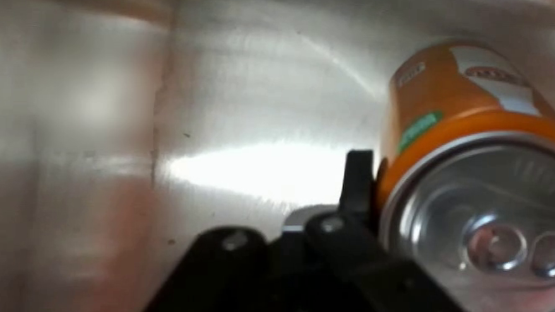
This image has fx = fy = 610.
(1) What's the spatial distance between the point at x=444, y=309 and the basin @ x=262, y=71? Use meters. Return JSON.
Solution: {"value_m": 0.138}
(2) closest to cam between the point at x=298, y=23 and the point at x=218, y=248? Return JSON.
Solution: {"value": "point at x=218, y=248"}
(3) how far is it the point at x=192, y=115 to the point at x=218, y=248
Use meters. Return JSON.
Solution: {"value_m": 0.113}
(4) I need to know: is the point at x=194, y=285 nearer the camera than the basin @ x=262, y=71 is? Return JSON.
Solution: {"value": true}
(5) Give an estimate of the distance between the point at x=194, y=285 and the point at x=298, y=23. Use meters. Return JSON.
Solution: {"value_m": 0.120}
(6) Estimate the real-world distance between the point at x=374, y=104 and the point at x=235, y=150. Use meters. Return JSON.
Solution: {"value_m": 0.053}
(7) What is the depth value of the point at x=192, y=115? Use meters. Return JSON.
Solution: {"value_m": 0.224}
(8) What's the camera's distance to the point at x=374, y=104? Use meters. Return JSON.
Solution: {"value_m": 0.211}
